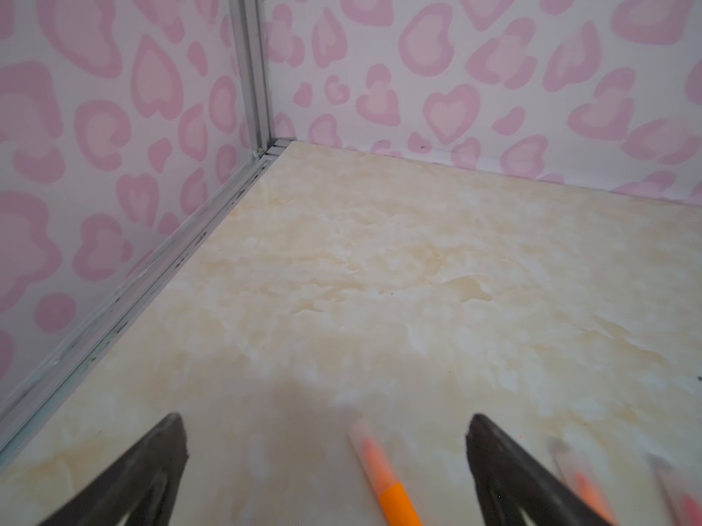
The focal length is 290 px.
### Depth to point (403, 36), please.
The camera is 389 mm from point (403, 36).

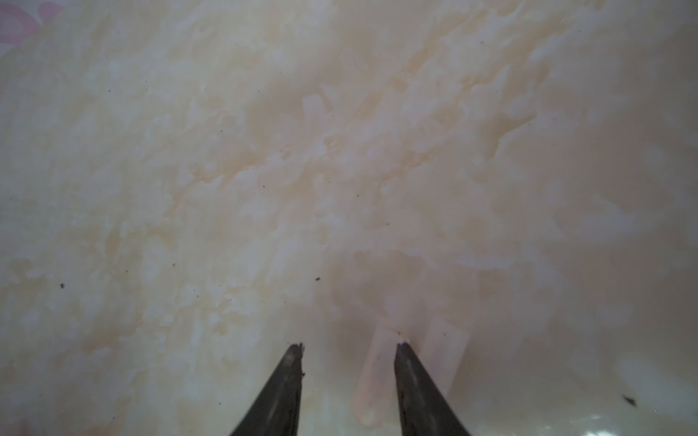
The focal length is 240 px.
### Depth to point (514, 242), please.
The camera is 109 mm from point (514, 242).

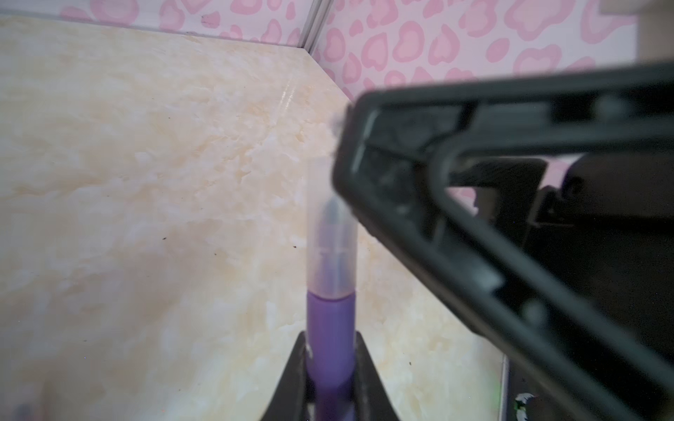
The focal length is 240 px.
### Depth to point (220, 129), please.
The camera is 327 mm from point (220, 129).

